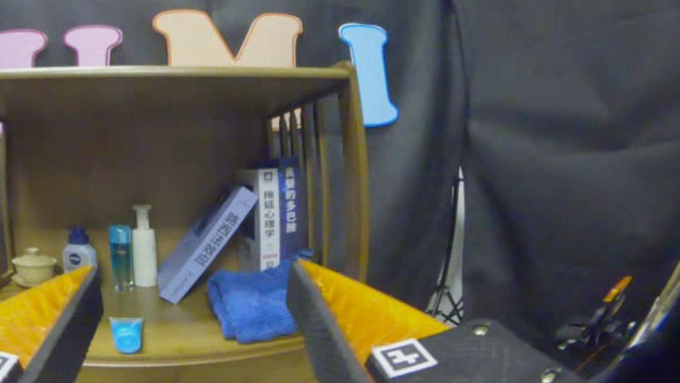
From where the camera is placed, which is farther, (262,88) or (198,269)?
(198,269)

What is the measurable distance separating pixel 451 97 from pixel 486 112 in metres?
0.129

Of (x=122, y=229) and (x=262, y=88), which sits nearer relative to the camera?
(x=262, y=88)

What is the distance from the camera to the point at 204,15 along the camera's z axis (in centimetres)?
72.8

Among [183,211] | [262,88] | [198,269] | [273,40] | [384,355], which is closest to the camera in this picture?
[384,355]

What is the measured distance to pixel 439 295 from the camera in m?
1.197

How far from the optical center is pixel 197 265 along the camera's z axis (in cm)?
55.5

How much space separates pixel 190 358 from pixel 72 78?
0.405m

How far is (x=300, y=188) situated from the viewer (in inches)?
24.17

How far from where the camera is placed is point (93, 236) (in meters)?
0.600

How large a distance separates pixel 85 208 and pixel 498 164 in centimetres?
108.2

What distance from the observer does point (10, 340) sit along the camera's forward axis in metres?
0.065

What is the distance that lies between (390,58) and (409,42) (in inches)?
4.34

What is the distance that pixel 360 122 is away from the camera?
473mm

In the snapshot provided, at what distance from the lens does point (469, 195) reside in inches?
45.77

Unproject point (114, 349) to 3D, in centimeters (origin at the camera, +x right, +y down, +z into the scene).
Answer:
(-24.9, 24.3, 36.8)

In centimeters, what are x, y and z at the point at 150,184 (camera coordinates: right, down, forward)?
(-36.0, -0.9, 65.3)

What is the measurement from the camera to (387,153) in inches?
39.46

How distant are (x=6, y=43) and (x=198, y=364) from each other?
2.635 ft

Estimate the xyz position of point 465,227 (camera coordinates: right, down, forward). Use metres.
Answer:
(0.418, 0.144, 1.173)

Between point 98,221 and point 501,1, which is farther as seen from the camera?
point 501,1

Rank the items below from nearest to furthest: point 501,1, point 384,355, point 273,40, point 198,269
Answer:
point 384,355 < point 198,269 < point 273,40 < point 501,1

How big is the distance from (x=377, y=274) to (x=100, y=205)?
738 mm
